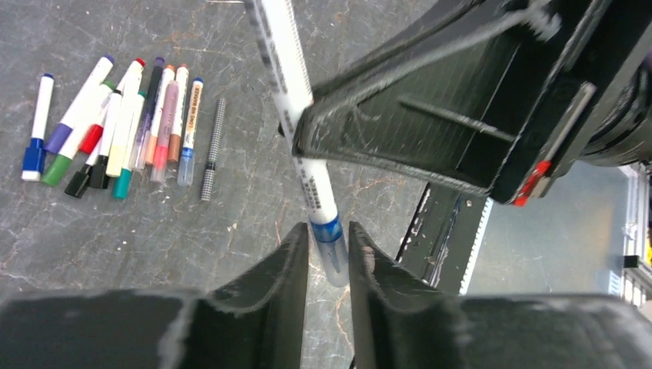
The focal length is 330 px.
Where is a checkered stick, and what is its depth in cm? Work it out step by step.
Position in the image: (213, 147)
Opposite edges: (204, 201), (222, 98)
Span in pixels = sqrt((222 - 204)^2 + (201 - 98)^2) = 105 px
Actual span ≈ 12.9 cm
Distance = focal length * actual span / span in pixels = 330 * 12.9 / 105 = 40.5 cm
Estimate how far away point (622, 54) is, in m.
0.110
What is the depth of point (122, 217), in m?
0.338
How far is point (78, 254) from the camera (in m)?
0.315
